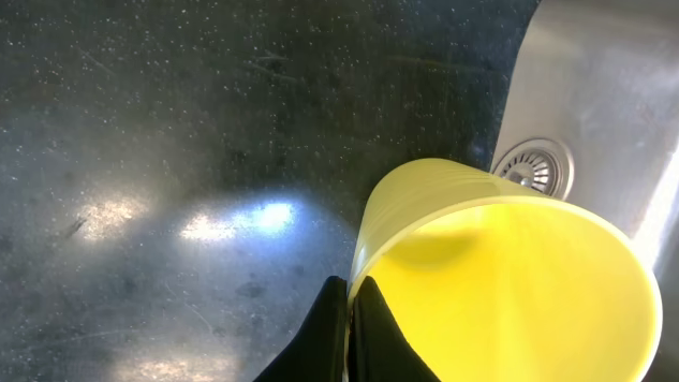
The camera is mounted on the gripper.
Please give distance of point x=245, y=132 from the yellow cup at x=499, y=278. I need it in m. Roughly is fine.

about 0.12 metres

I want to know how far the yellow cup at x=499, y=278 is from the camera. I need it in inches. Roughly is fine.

about 6 inches

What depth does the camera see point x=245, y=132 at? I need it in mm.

about 136 millimetres

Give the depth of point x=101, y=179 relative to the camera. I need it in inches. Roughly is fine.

about 5 inches

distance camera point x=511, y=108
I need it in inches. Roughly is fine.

about 6 inches

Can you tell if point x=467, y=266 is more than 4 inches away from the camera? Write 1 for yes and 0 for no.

1

